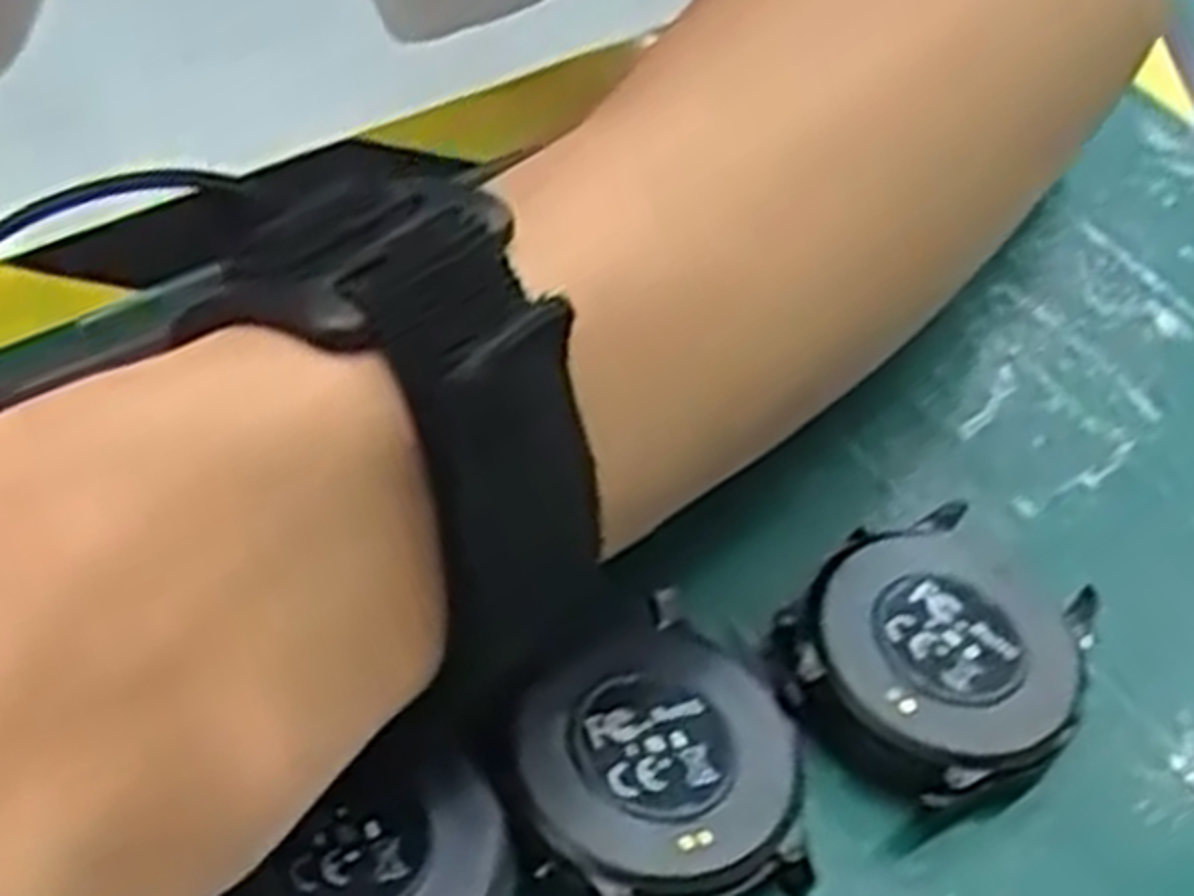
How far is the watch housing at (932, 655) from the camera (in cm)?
24.8
